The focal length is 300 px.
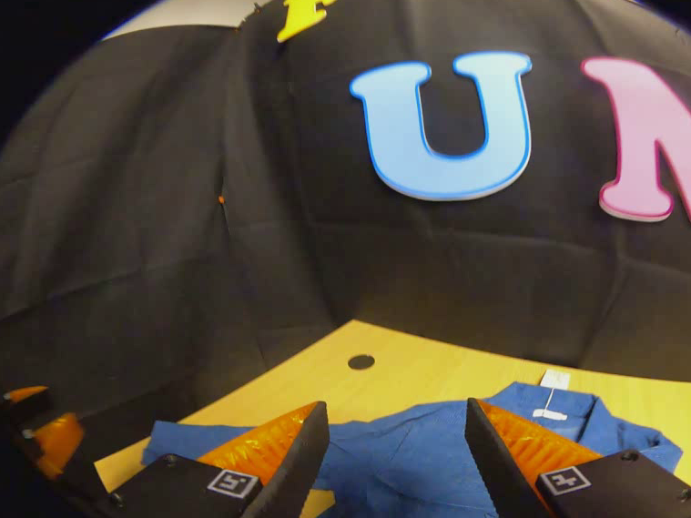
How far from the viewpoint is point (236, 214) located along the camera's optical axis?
737mm

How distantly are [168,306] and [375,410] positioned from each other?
0.59m

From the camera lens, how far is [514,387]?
37.4 cm

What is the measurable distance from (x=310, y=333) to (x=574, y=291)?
675 millimetres

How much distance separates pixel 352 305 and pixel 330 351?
0.525 ft

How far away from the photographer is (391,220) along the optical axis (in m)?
0.55

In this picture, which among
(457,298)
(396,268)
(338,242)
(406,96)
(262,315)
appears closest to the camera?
(406,96)

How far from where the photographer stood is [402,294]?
60.4cm

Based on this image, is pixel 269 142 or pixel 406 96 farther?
pixel 269 142

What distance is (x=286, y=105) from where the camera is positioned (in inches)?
24.57

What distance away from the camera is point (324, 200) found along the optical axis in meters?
0.65

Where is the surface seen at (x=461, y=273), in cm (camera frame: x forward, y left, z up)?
(49.7, -20.8, -2.7)

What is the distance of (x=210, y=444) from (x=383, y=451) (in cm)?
26.8

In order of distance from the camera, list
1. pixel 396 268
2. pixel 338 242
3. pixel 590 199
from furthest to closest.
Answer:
1. pixel 338 242
2. pixel 396 268
3. pixel 590 199

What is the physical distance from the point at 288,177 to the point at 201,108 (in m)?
0.35

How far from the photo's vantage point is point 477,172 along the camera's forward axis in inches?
16.21

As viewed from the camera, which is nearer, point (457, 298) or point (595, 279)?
point (595, 279)

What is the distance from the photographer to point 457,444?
0.964ft

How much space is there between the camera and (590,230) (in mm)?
317

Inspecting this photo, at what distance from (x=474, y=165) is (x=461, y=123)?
0.09 meters

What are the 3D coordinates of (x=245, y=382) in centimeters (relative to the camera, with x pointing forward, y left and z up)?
(74.6, 30.8, -39.4)

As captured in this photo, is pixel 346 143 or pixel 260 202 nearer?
pixel 346 143

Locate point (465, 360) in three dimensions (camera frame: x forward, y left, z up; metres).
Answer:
(0.495, -0.229, -0.222)
